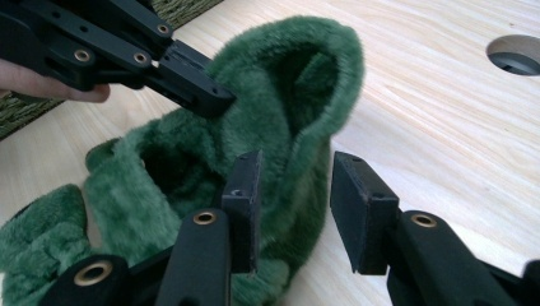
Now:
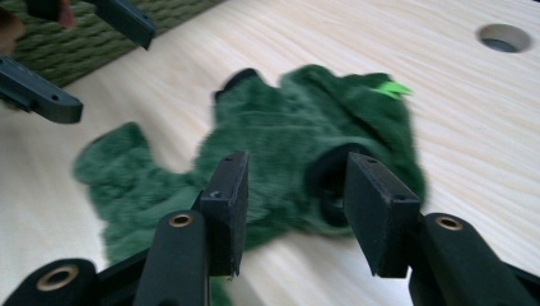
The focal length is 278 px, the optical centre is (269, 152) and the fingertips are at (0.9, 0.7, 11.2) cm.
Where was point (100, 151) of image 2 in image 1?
[19, 229]
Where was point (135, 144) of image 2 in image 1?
[63, 217]
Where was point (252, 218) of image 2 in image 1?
out of view
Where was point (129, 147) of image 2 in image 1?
[55, 221]
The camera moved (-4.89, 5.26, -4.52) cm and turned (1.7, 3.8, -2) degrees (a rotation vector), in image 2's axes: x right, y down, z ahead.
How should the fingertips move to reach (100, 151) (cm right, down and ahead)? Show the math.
Same point in image 1: (19, 229)
Lens distortion: small
With the camera's turn undone = (19, 229) rotated by (-1.7, -3.8, 2) degrees = (-22, 234)
Parallax in x = -22 - 100 = -122 px
Pixels from centre = -22 - 269 = -291 px
Depth = (focal length × move right - pixels from centre × move ahead) / parallax = (278 × (-4.89) - (-291) × (-4.52)) / (-122) = (-1359.42 - 1315.32) / (-122) = -2674.74 / (-122) = 21.9 cm
Right of the camera = (x - centre x) × depth / focal length = (100 - 269) × 21.9 / 278 = -13.3 cm
Down from the camera = (y - centre y) × depth / focal length = (151 - 152) × 21.9 / 278 = -0.1 cm
Offset = (right, down, depth) - fingertips = (-13.3, -0.1, 21.9) - (0.9, 0.7, 11.2) = (-14.2, -0.8, 10.7) cm
Would the fingertips close on that exact spot? no
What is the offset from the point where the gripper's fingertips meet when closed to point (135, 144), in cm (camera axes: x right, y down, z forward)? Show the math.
Same point in image 1: (63, 217)
Lens distortion: small
With the camera's turn undone = (63, 217) rotated by (-1.7, -3.8, 2) degrees = (29, 222)
Parallax in x = 29 - 135 = -106 px
Pixels from centre = 29 - 269 = -240 px
Depth = (focal length × move right - pixels from centre × move ahead) / parallax = (278 × (-4.89) - (-240) × (-4.52)) / (-106) = (-1359.42 - 1084.8) / (-106) = -2444.22 / (-106) = 23.1 cm
Right of the camera = (x - centre x) × depth / focal length = (135 - 269) × 23.1 / 278 = -11.1 cm
Down from the camera = (y - centre y) × depth / focal length = (144 - 152) × 23.1 / 278 = -0.7 cm
Offset = (right, down, depth) - fingertips = (-11.1, -0.7, 23.1) - (0.9, 0.7, 11.2) = (-12.0, -1.4, 11.9) cm
Would the fingertips close on that exact spot? no
